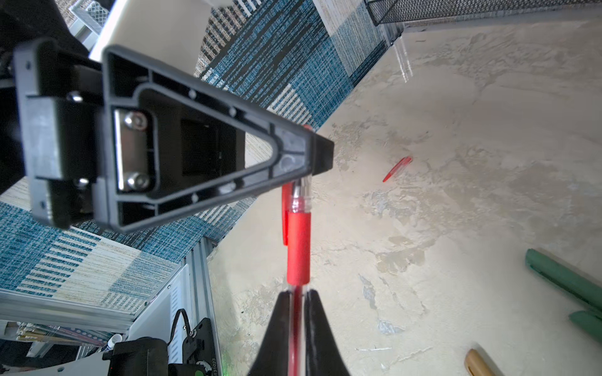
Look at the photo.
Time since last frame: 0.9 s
Q1. The spot at (252, 50) or the spot at (126, 181): which one is nearer the camera?
A1. the spot at (126, 181)

Q2. What's the range from the camera to the loose red cap @ (396, 168)? Round it.
A2. 0.33 metres

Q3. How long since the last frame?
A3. It has been 0.9 s since the last frame.

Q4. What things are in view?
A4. A dark gripper, a red pen, a small loose red piece, green objects, a wooden-looking piece, a worn pale surface, a black mesh object and a blue and white patterned carpet.

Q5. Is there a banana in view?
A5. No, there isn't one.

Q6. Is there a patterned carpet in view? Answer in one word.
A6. Yes

